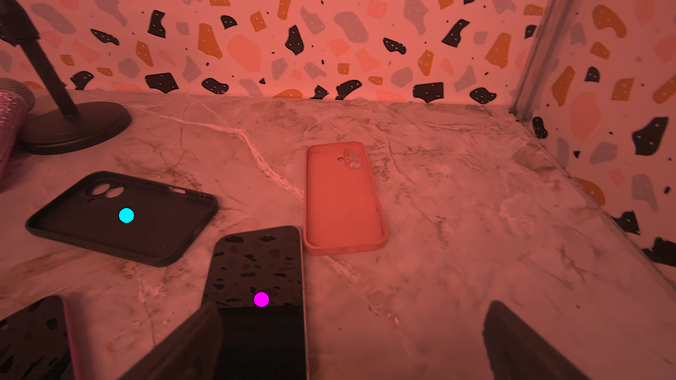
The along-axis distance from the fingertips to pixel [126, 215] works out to 6 inches.
